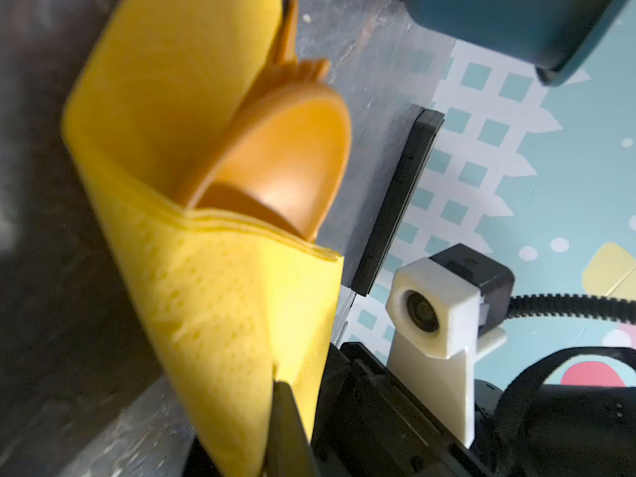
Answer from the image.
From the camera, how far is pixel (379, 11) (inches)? 5.5
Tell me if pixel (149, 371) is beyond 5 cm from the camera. yes
